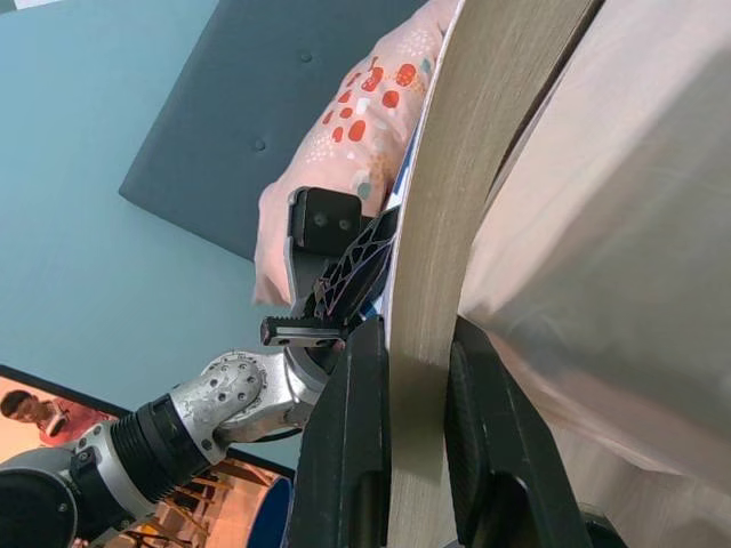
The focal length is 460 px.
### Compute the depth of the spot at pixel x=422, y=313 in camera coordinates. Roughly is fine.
3 inches

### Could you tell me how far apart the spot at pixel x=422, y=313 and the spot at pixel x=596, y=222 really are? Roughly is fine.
8 inches

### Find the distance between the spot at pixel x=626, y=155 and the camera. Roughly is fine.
10 inches

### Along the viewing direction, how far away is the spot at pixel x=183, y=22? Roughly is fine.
38 inches

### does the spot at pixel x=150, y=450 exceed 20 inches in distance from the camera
nope

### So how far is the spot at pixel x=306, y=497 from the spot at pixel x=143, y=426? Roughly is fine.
10 inches

